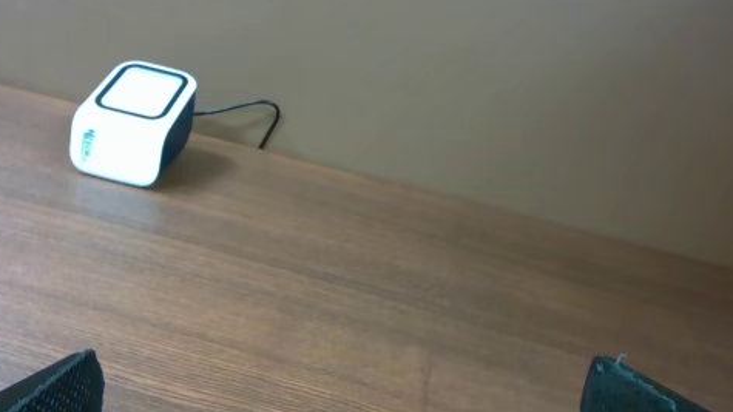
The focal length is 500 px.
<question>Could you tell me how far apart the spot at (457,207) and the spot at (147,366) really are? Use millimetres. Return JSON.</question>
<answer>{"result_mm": 404}</answer>
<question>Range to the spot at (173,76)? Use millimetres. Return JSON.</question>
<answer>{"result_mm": 516}</answer>
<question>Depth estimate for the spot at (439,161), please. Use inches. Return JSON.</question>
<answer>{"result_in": 24.3}</answer>
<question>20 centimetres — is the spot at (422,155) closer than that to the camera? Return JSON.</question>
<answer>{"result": false}</answer>
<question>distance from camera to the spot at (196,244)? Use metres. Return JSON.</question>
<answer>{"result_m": 0.416}</answer>
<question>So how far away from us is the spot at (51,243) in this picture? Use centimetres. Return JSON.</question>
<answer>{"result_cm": 37.2}</answer>
